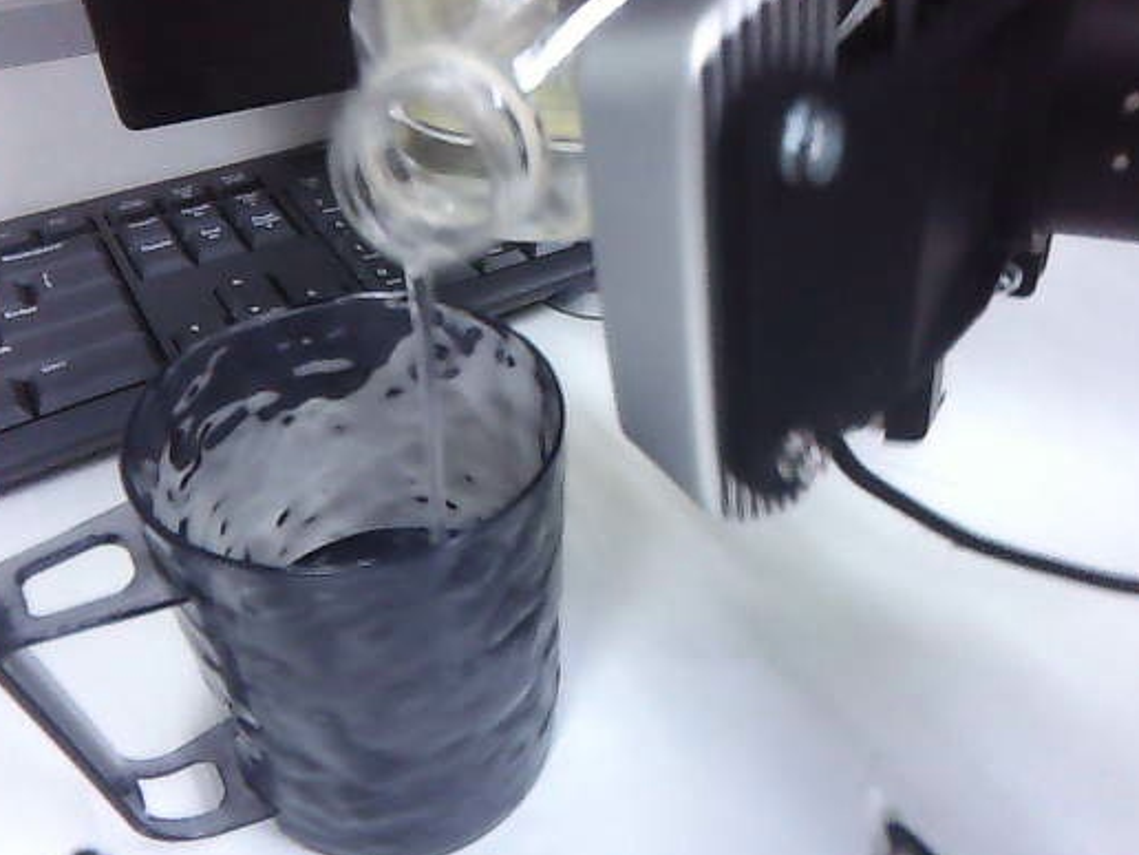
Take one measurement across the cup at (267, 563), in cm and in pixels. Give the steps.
Actual size ≈ 11.0 cm
Edge pixels: (261, 818), (274, 314)
Apparent size = √((274 - 261)² + (818 - 314)²) = 504 px
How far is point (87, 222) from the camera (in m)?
0.365
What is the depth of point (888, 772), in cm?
23.4
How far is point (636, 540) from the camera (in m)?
0.286
